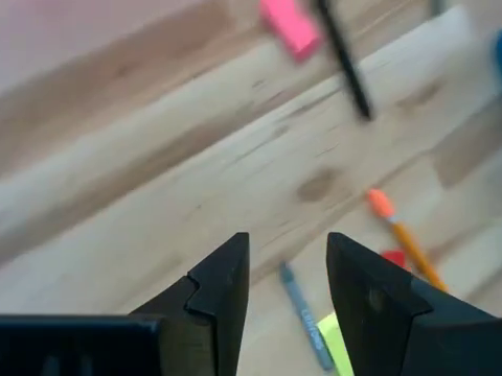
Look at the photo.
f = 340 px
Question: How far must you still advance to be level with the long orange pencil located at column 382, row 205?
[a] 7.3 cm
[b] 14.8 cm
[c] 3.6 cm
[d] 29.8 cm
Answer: b

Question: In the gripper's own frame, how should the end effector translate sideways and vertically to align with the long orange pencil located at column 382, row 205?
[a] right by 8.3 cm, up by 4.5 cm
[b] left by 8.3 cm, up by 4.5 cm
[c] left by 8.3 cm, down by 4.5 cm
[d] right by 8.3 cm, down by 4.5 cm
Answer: d

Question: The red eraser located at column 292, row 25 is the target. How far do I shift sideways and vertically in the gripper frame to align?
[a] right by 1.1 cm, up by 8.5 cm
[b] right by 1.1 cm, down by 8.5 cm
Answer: a

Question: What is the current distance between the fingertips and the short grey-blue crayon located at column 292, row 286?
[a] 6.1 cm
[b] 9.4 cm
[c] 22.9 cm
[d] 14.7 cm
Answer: d

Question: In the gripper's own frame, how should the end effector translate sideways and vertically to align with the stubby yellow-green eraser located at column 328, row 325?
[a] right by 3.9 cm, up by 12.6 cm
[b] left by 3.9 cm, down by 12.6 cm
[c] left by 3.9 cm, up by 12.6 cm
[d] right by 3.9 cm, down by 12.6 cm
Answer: d

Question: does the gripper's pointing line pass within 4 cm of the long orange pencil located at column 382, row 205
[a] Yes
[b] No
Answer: b

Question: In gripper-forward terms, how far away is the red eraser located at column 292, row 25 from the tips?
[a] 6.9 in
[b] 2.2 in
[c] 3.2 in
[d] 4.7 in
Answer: a

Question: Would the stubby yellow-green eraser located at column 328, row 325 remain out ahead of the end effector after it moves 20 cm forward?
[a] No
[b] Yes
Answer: a

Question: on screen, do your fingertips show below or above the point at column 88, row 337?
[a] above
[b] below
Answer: a

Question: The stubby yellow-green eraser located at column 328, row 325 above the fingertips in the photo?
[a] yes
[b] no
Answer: b

